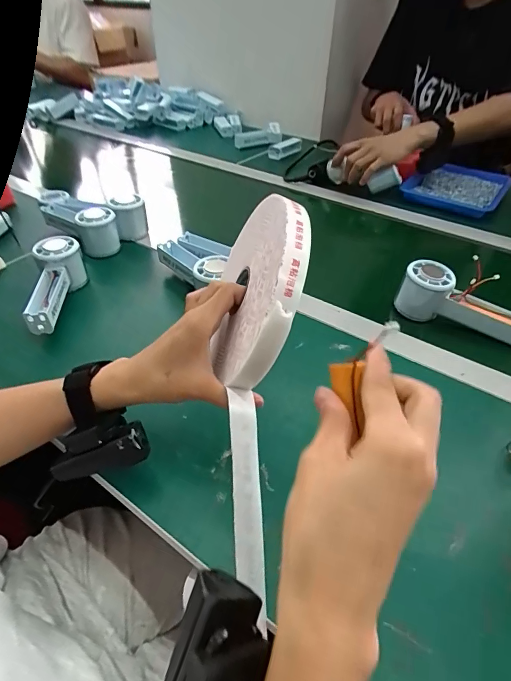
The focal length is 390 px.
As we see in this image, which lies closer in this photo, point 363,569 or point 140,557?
point 363,569

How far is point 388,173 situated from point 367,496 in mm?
715

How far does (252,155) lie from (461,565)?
3.176 ft

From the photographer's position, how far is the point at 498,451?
14.06 inches

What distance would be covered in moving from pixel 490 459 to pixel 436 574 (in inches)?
4.75

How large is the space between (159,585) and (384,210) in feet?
2.280

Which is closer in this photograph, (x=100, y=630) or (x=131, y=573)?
(x=100, y=630)

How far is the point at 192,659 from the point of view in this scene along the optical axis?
168 mm

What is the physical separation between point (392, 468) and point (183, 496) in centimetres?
21.8

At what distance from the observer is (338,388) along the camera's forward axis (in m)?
0.220

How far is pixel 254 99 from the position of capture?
106.7 cm

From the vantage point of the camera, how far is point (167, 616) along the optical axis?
415 millimetres

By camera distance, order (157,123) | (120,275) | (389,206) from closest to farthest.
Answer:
1. (120,275)
2. (389,206)
3. (157,123)

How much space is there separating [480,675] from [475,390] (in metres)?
0.247

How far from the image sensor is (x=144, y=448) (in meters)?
0.319

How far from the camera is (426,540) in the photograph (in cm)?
30.6

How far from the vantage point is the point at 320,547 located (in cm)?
15.7

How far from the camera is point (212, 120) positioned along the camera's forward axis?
116.0 cm

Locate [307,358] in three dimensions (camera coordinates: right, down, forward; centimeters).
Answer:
(6.5, 2.2, 49.2)

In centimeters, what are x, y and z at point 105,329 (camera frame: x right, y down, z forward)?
(-19.8, -1.4, 51.8)

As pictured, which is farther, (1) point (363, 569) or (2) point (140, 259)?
(2) point (140, 259)

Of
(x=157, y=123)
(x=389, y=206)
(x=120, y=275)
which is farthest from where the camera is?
(x=157, y=123)

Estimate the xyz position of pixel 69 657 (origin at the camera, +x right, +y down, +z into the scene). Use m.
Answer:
(-0.143, 0.244, 0.303)
